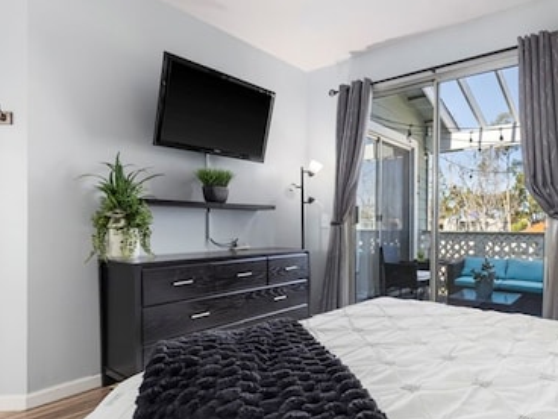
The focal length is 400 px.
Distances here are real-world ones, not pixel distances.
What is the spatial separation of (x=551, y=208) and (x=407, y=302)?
60.9 inches

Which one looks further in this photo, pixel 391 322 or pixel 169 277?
pixel 169 277

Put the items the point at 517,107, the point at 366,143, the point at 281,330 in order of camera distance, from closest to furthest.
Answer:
the point at 281,330
the point at 517,107
the point at 366,143

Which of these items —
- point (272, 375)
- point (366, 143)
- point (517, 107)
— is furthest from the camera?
point (366, 143)

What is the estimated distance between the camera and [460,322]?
1.54 m

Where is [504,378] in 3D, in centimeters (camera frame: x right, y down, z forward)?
(59, 45, 98)

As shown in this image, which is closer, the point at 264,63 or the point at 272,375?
the point at 272,375

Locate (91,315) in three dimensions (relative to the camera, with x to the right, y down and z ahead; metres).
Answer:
(-1.18, 0.69, 2.73)

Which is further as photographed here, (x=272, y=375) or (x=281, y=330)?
(x=281, y=330)

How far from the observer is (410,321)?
159 centimetres

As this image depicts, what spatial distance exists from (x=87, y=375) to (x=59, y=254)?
0.80 m

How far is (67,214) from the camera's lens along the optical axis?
2.67 meters

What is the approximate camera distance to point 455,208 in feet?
11.1

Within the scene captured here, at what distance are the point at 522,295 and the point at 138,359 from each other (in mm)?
2814

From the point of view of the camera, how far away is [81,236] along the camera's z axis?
2.71 metres

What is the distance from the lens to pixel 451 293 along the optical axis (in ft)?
11.0

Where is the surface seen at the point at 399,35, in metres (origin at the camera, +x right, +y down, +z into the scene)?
(1.09, -1.53, 3.53)

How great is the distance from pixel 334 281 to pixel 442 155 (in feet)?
5.02

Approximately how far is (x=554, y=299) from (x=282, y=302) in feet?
6.45

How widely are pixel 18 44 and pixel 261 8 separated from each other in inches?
64.1

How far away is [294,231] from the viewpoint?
421 cm

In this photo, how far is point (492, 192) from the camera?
3.23 meters

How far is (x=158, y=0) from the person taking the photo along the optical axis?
3195mm
